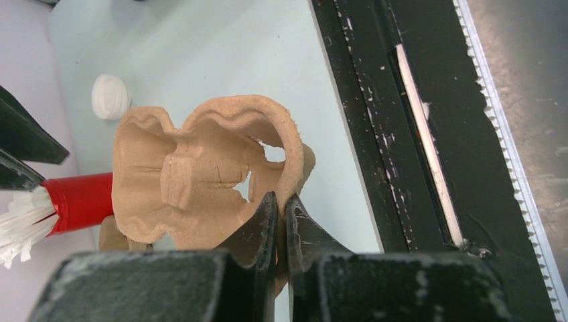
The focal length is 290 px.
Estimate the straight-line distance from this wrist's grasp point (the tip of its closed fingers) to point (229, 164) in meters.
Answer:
0.057

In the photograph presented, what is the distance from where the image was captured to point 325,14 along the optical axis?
1.245ft

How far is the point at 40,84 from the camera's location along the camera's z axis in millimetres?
721

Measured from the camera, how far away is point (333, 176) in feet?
1.273

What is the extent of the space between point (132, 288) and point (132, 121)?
23.8 cm

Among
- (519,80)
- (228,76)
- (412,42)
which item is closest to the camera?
(519,80)

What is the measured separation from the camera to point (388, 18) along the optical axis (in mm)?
335

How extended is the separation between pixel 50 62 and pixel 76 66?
113 millimetres

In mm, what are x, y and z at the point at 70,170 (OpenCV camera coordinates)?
(-545, 22, 724)

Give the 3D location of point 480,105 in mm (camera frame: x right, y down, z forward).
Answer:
(201, -58, 294)

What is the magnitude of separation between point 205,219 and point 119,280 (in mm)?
161

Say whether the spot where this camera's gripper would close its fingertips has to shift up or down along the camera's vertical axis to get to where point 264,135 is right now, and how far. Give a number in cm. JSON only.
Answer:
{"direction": "up", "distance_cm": 3.2}

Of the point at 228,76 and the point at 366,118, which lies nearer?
the point at 366,118

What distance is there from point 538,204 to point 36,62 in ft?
3.401

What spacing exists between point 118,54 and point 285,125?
2.105 feet

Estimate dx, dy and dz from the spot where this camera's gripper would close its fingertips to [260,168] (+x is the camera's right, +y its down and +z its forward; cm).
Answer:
(-1.5, -1.3, 3.9)

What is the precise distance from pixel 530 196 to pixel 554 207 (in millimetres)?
19

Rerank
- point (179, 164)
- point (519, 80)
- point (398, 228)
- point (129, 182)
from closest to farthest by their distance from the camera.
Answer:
1. point (179, 164)
2. point (129, 182)
3. point (519, 80)
4. point (398, 228)

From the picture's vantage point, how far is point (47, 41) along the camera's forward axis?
0.763m

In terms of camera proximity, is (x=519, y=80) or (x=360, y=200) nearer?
(x=519, y=80)

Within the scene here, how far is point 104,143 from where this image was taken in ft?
2.196

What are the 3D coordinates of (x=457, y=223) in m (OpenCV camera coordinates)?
(0.189, 0.067, 0.315)

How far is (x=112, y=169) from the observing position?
25.93 inches

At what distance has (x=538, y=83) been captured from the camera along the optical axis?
0.271m

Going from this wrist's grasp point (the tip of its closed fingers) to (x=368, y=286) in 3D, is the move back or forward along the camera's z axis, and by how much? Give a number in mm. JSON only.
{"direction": "back", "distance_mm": 118}

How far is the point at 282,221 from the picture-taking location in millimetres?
101

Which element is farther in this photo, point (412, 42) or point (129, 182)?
point (412, 42)
